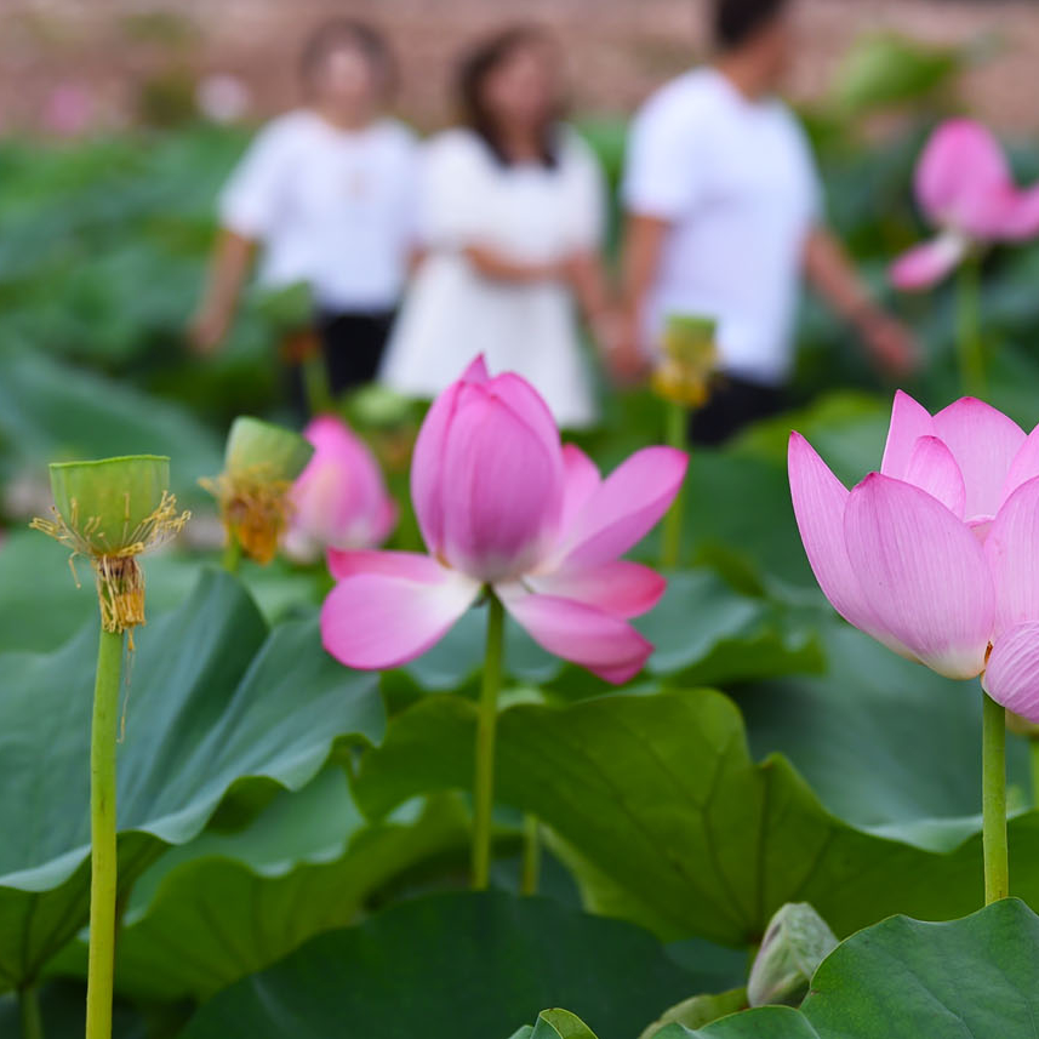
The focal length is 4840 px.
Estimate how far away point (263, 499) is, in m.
4.091
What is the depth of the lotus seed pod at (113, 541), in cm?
288.5
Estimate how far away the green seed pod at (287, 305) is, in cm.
558.8
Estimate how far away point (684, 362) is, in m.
5.154
